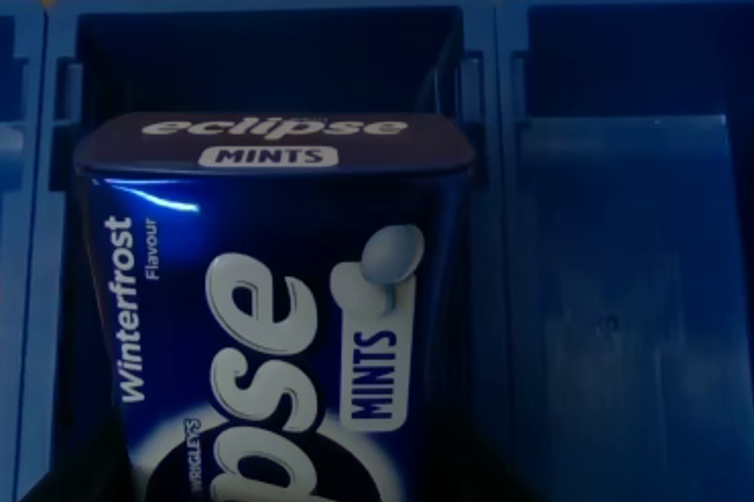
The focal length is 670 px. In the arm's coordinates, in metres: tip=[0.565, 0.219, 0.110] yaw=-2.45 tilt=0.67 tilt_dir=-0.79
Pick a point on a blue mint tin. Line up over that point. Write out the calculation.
Blue mint tin: at (269, 228)
Going straight down, the gripper lands at: (301, 397)
Gap right in the image: about -0.001 m
Gap up in the image: about 0.020 m
Image right, in the arm's axes = (cos(yaw), sin(yaw)) = (cos(-2.45), sin(-2.45)) = (-0.770, -0.638)
Image up, in the arm's axes = (-sin(yaw), cos(yaw)) = (0.638, -0.770)
Move = gap right * image right + gap up * image up = -0.001 * (-0.770, -0.638) + 0.020 * (0.638, -0.770) = (0.014, -0.015) m
New position = tip + move = (0.565, 0.219) + (0.014, -0.015) = (0.579, 0.204) m
Distance to move = sqrt(0.014^2 + (-0.015)^2) = 0.021 m
Lined up before the move (within 0.02 m)? 0.021 >= 0.02, so no
